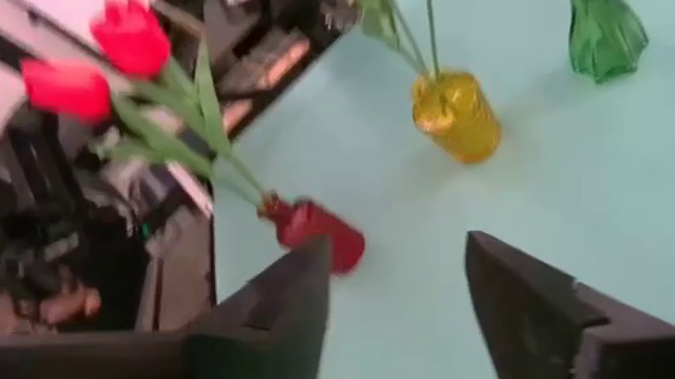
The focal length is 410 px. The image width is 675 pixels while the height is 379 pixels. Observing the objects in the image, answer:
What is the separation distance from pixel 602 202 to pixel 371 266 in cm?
23.8

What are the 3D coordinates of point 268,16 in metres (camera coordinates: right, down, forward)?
(-0.117, -0.295, 0.697)

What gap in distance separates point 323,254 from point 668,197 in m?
0.326

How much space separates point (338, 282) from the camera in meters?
0.477

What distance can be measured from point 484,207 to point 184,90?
288 mm

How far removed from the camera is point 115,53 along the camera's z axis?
0.272 m

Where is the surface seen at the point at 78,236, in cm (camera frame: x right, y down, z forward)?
(-47.3, 8.6, 78.5)

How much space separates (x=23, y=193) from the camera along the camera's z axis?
0.817 m

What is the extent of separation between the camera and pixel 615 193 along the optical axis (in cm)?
31.9

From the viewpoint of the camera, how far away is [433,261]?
405 mm

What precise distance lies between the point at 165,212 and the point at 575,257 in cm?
84.3

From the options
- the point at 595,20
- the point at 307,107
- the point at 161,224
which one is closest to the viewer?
the point at 595,20

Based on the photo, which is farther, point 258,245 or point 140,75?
point 258,245

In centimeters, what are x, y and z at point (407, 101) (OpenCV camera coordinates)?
(9.7, -12.2, 55.2)

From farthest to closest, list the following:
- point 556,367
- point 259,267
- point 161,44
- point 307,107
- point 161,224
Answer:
point 161,224
point 307,107
point 259,267
point 161,44
point 556,367

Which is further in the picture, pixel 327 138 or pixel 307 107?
pixel 307 107

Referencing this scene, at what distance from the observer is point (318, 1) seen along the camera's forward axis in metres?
0.741

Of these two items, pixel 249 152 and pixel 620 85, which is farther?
pixel 249 152

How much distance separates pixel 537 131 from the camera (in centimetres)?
39.5

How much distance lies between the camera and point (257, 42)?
107.3 cm

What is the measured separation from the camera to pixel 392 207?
47.7cm

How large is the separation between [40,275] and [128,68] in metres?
0.593

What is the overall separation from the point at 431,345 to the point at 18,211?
0.775 meters
